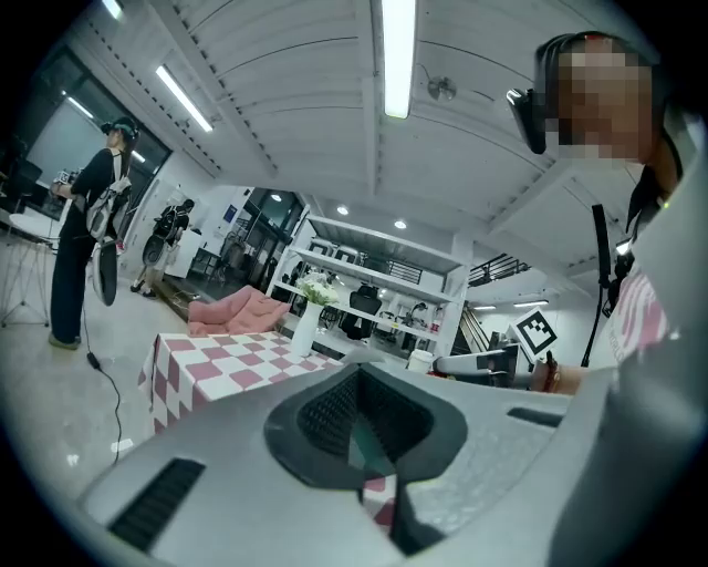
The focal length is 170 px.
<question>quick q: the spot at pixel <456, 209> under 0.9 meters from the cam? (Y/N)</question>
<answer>N</answer>
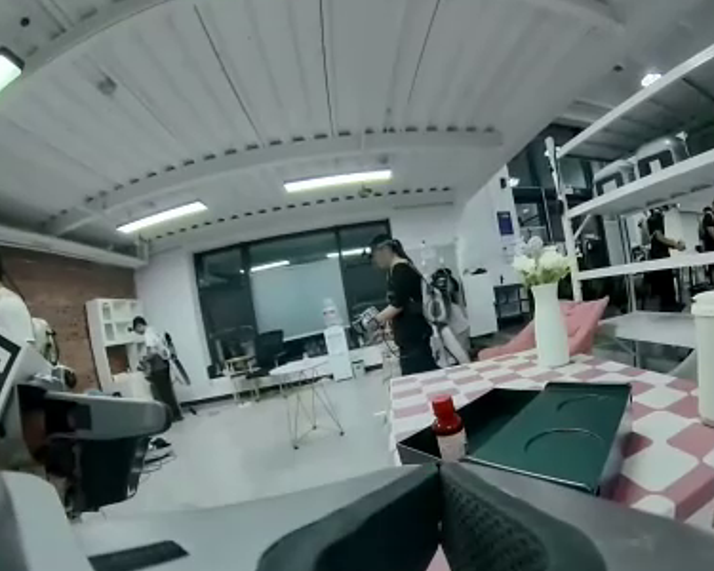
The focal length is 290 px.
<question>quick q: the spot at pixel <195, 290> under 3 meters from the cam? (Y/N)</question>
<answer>N</answer>
